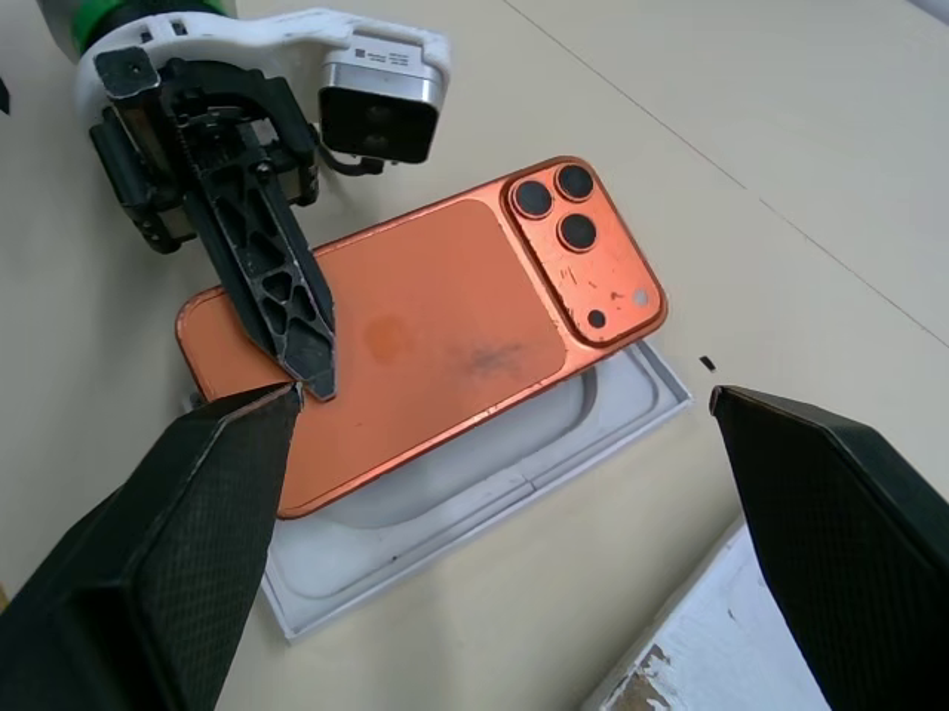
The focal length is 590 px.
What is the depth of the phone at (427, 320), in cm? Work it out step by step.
Real size: about 7.7 cm
Edge pixels: (377, 225), (480, 421)
Size in the image = sqrt((480 - 377)^2 + (421 - 225)^2) = 221 px
Distance = focal length * real size / size in the image = 590 * 7.7 / 221 = 20.6 cm
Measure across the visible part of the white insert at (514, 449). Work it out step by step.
Real size: about 19.4 cm
Edge pixels: (266, 593), (664, 363)
Size in the image = sqrt((664 - 266)^2 + (593 - 363)^2) = 460 px
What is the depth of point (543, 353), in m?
0.208
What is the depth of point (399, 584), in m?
0.212
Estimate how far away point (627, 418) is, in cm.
26.1
